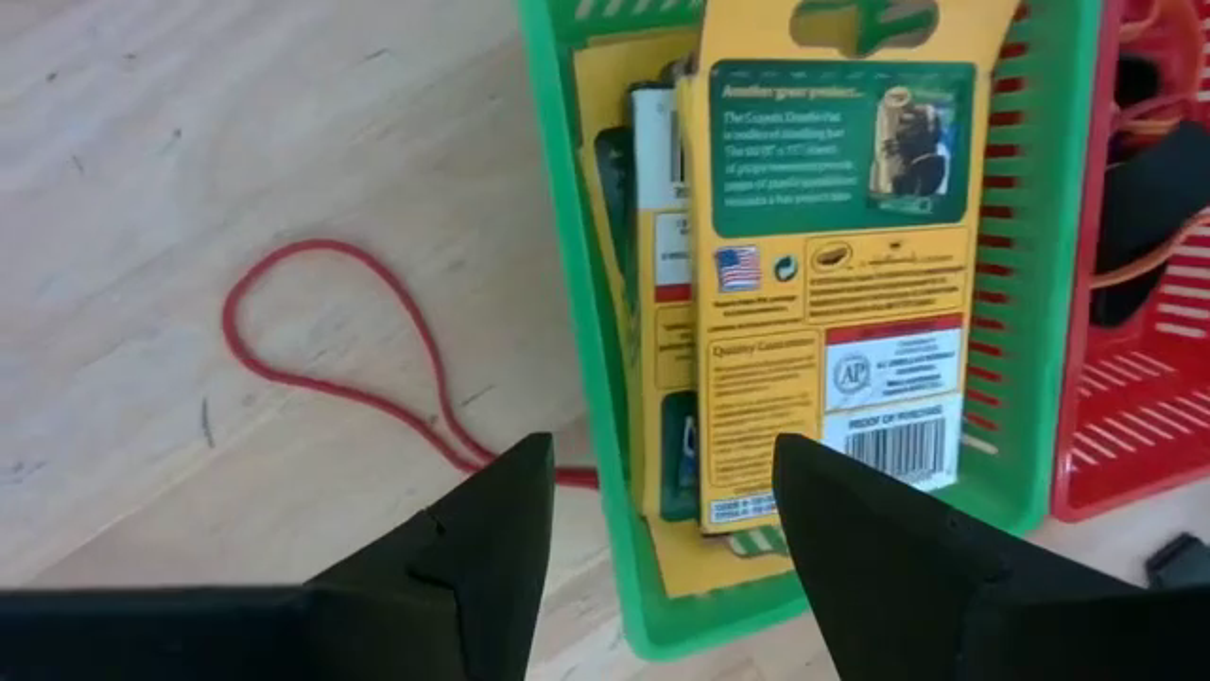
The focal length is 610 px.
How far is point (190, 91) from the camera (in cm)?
13.1
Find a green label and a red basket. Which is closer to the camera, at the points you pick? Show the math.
Green label: pixel (838, 133), depth ≈ 12.4 cm
Red basket: pixel (1131, 441), depth ≈ 18.0 cm
Comparison: 12.4 < 18.0
Closer to the camera: green label
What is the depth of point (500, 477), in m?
0.085
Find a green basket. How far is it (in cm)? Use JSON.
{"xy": [1044, 72], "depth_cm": 12.5}
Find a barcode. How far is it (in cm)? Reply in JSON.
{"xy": [900, 451], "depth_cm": 14.2}
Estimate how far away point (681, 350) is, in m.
0.134
